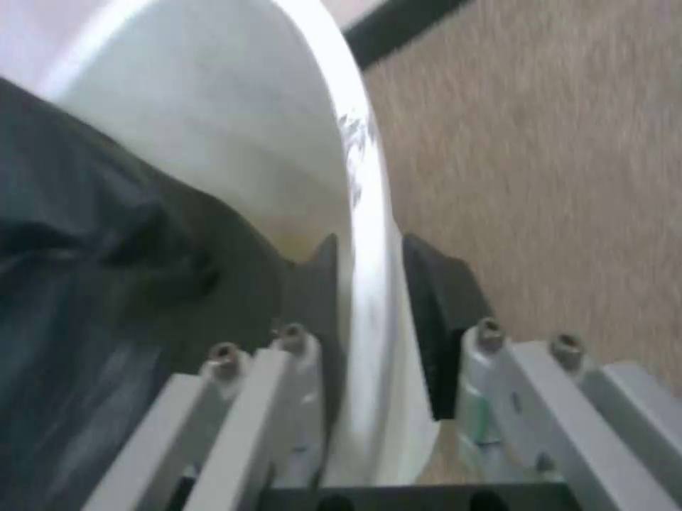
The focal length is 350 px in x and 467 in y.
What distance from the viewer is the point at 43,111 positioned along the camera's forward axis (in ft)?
0.551

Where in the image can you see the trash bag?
(85, 284)

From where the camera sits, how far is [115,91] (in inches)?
6.94

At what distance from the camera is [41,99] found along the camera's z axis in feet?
0.561

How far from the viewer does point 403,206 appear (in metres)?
0.358
